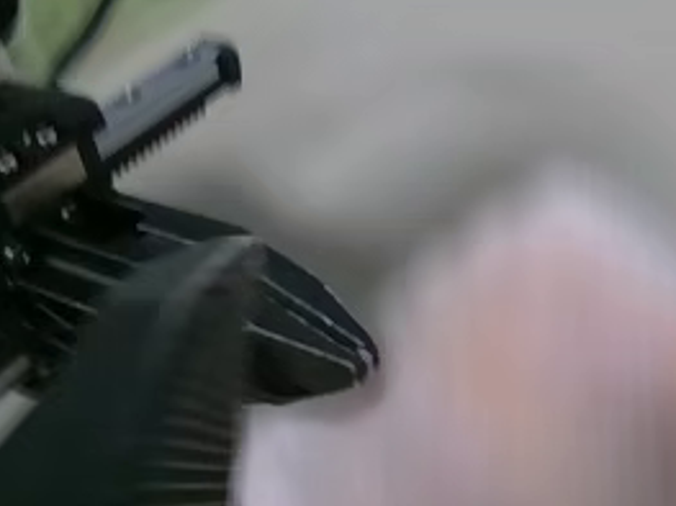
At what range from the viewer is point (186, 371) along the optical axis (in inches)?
3.16

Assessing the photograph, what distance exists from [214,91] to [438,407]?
9.7 cm

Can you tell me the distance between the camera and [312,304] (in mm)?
175

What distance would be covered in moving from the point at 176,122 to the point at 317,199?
61 millimetres

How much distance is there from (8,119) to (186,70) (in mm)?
50

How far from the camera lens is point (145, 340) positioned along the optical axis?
8.0 cm

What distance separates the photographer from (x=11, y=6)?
204 mm

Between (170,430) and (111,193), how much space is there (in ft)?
0.49

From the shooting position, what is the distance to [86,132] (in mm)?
213

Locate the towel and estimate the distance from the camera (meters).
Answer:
(535, 458), 0.182 meters

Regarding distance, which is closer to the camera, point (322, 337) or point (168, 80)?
point (322, 337)

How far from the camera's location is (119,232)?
208 millimetres

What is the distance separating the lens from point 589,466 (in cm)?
17.5

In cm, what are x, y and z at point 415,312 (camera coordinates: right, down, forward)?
(1.7, 1.3, 22.4)

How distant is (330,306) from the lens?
0.18 m

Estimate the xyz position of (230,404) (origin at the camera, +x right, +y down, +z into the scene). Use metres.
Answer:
(-0.009, 0.013, 0.091)
